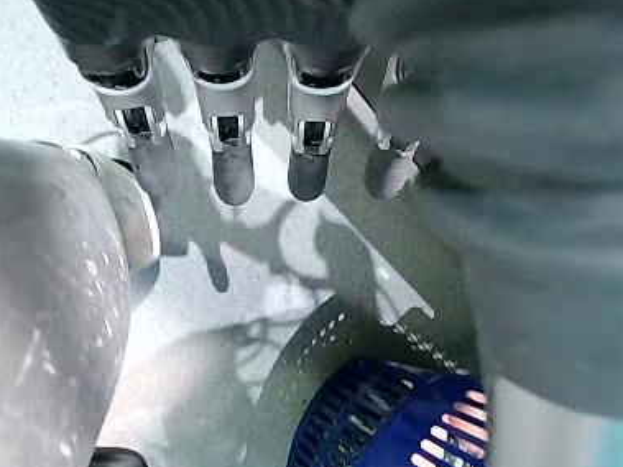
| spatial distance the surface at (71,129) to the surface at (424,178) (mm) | 524 |
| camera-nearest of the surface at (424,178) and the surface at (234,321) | surface at (424,178) |
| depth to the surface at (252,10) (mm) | 75 |
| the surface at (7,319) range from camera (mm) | 76 |
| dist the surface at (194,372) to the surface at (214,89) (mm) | 497 |
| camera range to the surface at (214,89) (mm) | 146 |
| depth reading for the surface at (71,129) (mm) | 515 |
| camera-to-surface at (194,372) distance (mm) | 585 |
